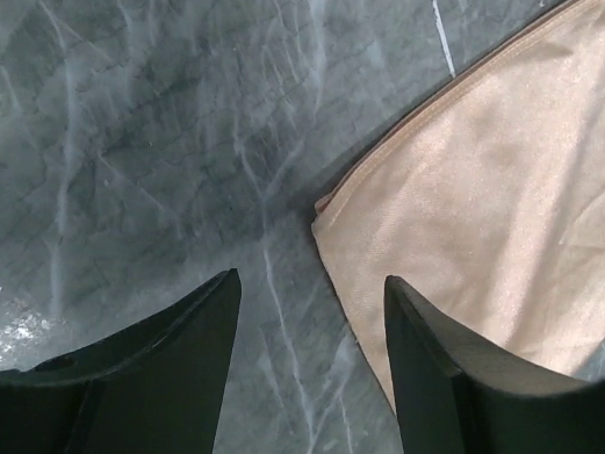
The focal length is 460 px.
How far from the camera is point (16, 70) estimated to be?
13.6 centimetres

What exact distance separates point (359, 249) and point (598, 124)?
18.7 centimetres

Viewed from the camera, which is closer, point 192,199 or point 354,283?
point 192,199

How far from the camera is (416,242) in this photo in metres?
0.230

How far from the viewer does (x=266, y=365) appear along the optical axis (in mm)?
207

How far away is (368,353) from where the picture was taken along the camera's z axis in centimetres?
23.5

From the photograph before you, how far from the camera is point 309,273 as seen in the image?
20.4cm

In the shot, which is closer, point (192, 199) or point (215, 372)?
point (215, 372)

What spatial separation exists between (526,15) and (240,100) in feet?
0.521

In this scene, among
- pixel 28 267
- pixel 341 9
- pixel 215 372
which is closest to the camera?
pixel 215 372

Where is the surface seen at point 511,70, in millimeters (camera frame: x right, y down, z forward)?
(107, -81, 227)

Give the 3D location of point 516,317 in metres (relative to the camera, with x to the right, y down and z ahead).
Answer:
(0.137, 0.058, 0.283)

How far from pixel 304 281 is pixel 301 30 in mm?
104

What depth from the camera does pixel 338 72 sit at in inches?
7.22

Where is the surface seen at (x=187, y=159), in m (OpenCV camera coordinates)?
(-0.041, -0.024, 0.165)

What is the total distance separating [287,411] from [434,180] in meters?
0.135

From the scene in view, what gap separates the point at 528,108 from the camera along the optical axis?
0.241 m

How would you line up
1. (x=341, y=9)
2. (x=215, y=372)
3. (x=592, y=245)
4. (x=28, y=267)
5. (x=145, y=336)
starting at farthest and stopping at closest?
(x=592, y=245), (x=341, y=9), (x=28, y=267), (x=215, y=372), (x=145, y=336)

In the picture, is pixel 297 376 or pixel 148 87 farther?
pixel 297 376

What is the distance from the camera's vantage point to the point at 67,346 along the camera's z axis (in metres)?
0.164

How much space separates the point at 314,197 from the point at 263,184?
0.025 meters

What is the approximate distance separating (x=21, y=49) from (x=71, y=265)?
0.223 ft

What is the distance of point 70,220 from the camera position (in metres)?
0.153
